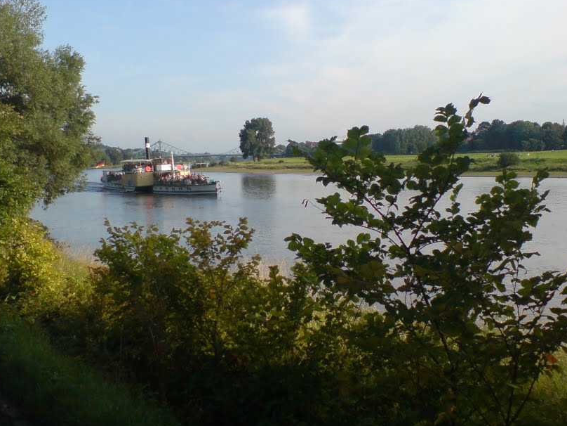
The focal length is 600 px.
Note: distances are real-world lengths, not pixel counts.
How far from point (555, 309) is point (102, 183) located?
6290 centimetres

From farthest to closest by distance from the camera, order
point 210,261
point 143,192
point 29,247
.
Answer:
point 143,192, point 29,247, point 210,261

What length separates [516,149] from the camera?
10541 millimetres

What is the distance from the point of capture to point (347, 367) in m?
4.42

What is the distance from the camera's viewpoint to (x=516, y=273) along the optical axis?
11.6ft

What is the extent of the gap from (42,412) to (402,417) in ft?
8.25

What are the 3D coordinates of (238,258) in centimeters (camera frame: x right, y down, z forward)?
(-41, 42, 556)

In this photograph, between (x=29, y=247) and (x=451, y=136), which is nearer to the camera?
(x=451, y=136)

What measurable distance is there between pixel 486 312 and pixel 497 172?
1299mm

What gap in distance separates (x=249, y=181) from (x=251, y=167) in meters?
11.6

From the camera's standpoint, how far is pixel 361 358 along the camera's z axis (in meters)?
4.44

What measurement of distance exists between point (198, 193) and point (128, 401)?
39654 millimetres

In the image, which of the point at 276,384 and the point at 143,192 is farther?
the point at 143,192

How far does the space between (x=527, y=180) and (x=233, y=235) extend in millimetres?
17269

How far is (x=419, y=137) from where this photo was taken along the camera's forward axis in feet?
20.4

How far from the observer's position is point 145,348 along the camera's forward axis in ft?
18.5

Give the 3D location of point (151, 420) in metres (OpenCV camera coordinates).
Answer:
(-0.90, 1.41, 4.12)

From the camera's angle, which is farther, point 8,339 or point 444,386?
point 8,339

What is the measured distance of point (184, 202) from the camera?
40045 millimetres

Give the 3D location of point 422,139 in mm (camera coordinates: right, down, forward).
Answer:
(1281, -676, 5602)

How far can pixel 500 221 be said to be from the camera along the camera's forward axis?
346cm

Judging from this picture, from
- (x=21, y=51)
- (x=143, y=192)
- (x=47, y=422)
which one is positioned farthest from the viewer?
(x=143, y=192)

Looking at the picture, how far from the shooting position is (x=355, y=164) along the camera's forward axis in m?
3.82
